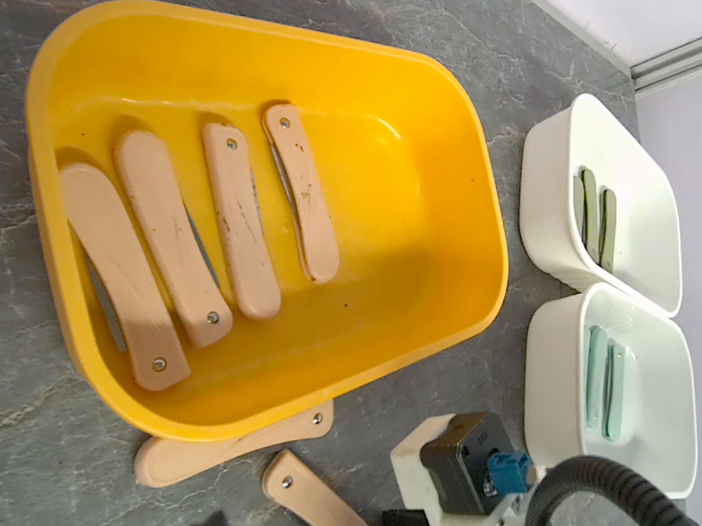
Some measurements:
[request] Report the depth value at the surface at (678, 62). Report lengths in mm. A rough figure will do.
[reply] 689 millimeters
[request] How far is the surface at (247, 177) to the surface at (498, 82) in mm? A rough figure will do.
[reply] 289 millimeters
[request] What's the depth to the surface at (195, 323) in mm? A rough figure will do.
[reply] 279 millimeters
[request] does the camera sit more than 930 millimeters from the surface at (498, 82)
Answer yes or no.
[reply] no
[request] Which has the larger distance to the camera, the surface at (476, 72) or the surface at (256, 219)?
[reply] the surface at (476, 72)
[request] Tell me the distance between the surface at (172, 220) and the surface at (195, 323). Report lengths in mm. A rough figure will do.
[reply] 47 millimeters
[request] How far does the surface at (678, 62) sit from the surface at (256, 219) in mm? A rough figure will do.
[reply] 696 millimeters
[request] how far away is the surface at (247, 177) from the camera in this shot
Report lengths in mm. A rough figure will do.
[reply] 306 millimeters
